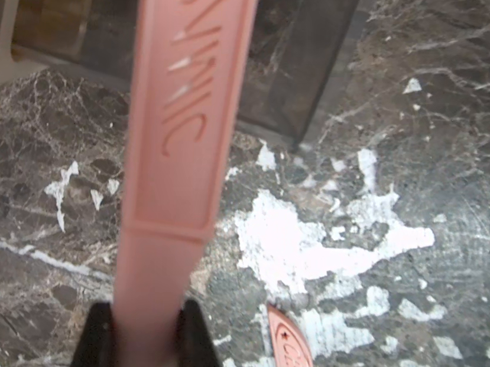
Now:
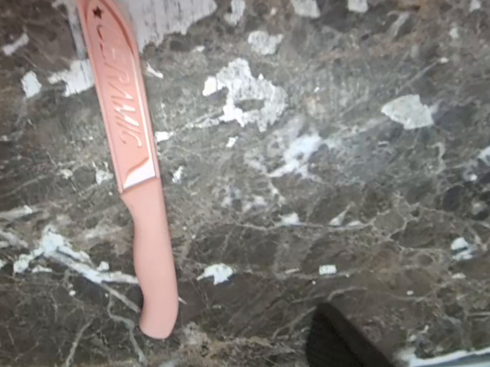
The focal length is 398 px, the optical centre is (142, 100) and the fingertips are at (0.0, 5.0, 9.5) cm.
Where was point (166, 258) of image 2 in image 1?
out of view
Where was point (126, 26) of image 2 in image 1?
[305, 347]
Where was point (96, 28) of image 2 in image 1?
[282, 345]
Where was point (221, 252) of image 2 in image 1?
out of view
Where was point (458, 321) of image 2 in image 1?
out of view
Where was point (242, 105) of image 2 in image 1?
out of view
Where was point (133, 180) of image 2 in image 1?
out of view
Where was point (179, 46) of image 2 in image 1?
[344, 360]
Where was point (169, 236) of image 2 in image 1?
out of view
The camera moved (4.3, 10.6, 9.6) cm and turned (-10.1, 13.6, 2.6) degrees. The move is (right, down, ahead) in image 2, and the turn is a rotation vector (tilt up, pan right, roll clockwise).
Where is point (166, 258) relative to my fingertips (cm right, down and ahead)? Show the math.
Match in image 1: out of view, so can't triangulate
Estimated depth ≈ 18.5 cm
Right of the camera ≈ 1.2 cm
Down from the camera ≈ 6.9 cm
Offset = (right, down, depth) − fingertips = (1.2, 6.9, 18.5) − (0.0, 5.0, 9.5) = (1.2, 1.9, 9.0) cm
Between the fingers? no
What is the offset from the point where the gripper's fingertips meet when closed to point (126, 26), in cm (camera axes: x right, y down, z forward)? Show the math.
Match in image 1: (305, 347)
Lens distortion: small, but non-square pixels can throw off triangulation
Estimated depth ≈ 14.8 cm
Right of the camera ≈ -0.6 cm
Down from the camera ≈ -2.6 cm
Offset = (right, down, depth) − fingertips = (-0.6, -2.6, 14.8) − (0.0, 5.0, 9.5) = (-0.6, -7.6, 5.3) cm
Between the fingers? no
